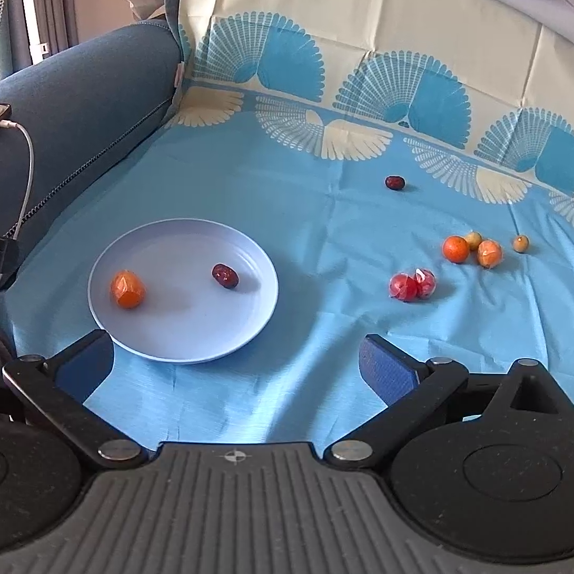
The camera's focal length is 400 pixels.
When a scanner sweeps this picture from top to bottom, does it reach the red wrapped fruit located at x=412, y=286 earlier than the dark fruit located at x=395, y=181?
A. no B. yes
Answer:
A. no
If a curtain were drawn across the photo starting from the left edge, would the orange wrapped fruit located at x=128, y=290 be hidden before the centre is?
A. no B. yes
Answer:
B. yes
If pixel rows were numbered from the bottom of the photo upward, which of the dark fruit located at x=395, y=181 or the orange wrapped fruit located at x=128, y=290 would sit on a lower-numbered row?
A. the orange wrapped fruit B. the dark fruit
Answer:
A. the orange wrapped fruit
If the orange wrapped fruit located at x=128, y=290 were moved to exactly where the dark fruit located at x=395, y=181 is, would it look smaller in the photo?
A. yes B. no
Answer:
A. yes
